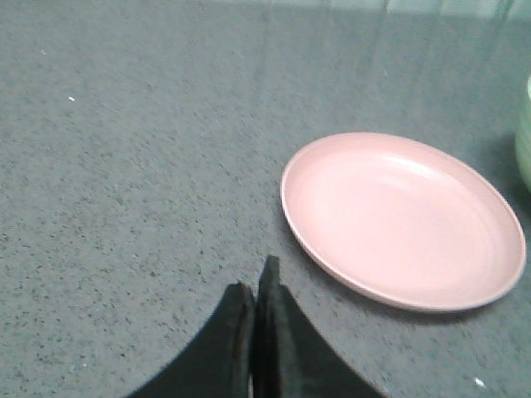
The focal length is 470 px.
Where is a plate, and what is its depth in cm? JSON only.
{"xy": [393, 216], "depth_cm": 41.3}
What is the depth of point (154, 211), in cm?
38.8
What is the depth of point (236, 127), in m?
0.49
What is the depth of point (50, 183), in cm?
39.8
